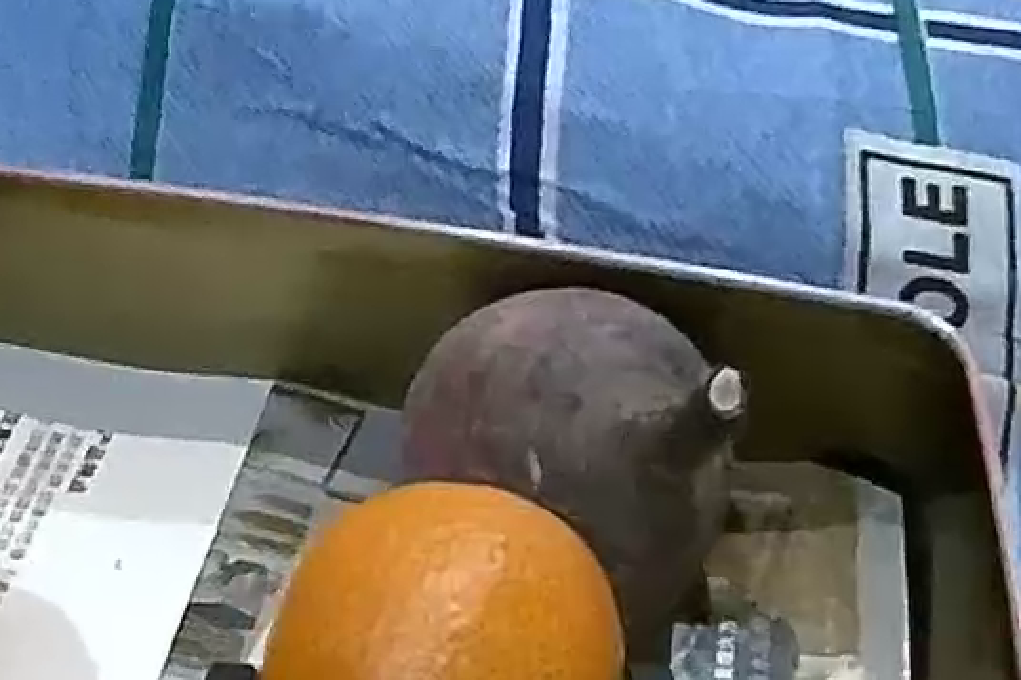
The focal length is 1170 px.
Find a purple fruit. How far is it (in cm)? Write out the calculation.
Position in the image: (559, 395)
Opposite edges: (452, 329), (715, 537)
Apparent size = √((715 - 452)² + (537 - 329)²) = 335 px
Actual size ≈ 4.6 cm
Distance = focal length · actual size / apparent size = 1170 · 4.6 / 335 = 16.1 cm
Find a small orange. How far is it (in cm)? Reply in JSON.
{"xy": [440, 669], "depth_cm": 10.1}
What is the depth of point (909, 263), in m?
0.198
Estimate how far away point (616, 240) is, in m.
0.208
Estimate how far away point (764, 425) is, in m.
0.190
